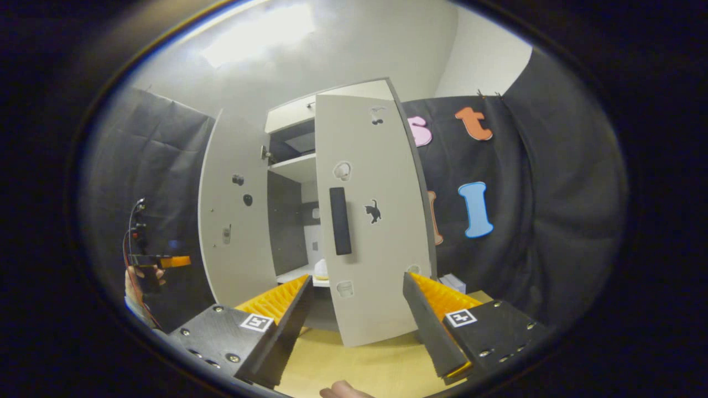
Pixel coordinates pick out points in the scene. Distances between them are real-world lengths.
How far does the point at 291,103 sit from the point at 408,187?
0.635 metres

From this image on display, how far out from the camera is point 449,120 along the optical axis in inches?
34.91

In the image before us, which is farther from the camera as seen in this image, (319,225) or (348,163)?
(319,225)

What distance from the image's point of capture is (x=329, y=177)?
38.2 centimetres

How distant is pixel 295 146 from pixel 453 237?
973 millimetres

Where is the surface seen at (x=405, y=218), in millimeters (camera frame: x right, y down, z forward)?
(122, 41, 414)

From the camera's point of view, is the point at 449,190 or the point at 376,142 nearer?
the point at 376,142

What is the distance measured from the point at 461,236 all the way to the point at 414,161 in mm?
657

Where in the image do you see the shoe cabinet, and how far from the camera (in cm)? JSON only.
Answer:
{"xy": [301, 166], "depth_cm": 65.2}

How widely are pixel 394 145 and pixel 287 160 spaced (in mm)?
502

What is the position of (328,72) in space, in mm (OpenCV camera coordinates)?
(-296, -1679, 1465)

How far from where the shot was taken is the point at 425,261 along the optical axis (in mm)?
402

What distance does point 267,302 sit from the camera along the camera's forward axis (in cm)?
8.8

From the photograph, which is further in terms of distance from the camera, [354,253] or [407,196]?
[407,196]

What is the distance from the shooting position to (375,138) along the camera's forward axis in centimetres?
43.8

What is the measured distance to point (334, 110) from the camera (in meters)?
0.421

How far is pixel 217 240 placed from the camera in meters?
0.319

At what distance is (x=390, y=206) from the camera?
0.410m
